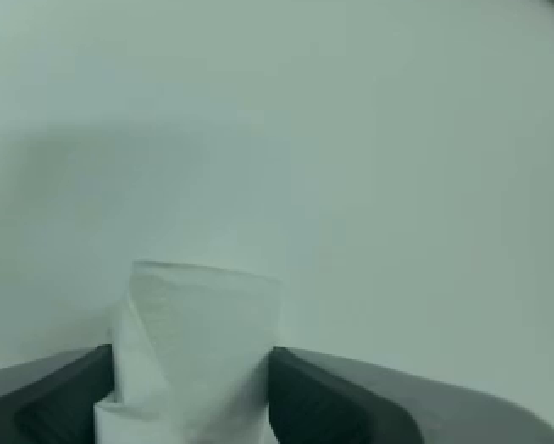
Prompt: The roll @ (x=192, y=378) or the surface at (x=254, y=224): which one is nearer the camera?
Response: The roll @ (x=192, y=378).

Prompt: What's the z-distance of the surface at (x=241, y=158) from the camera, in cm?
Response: 18.5 cm.

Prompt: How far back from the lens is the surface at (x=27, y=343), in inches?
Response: 4.5 in.

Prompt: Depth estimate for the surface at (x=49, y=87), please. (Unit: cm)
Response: 17.6 cm.

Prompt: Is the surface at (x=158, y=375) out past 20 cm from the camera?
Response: No.

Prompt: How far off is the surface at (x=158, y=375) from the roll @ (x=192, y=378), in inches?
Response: 0.5 in.

